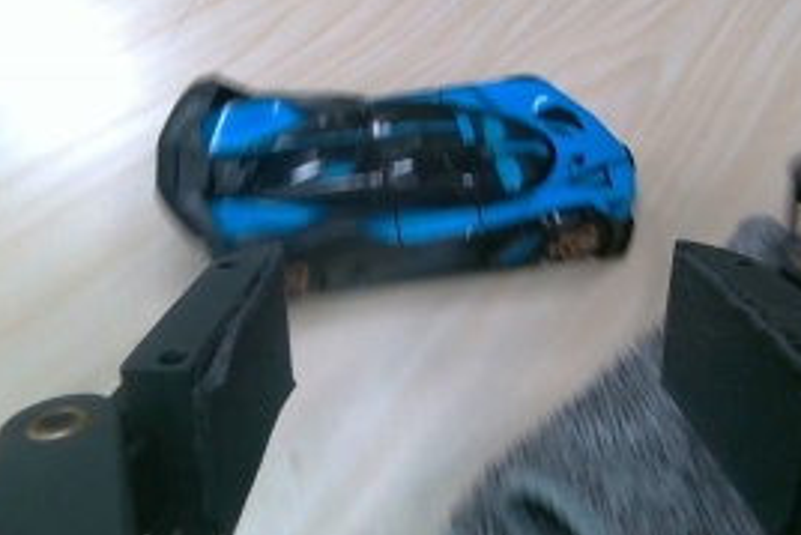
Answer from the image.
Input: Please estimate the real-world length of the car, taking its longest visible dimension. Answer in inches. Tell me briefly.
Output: Around 5.7 inches long.
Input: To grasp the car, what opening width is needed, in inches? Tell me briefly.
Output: Close to 2.4 inches.
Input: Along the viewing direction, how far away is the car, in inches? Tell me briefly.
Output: 7.6 inches, roughly.
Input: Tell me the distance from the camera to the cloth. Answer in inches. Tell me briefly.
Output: Roughly 6.2 inches.
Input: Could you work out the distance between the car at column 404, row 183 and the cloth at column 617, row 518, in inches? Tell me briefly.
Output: Straight line: 4.2 inches.
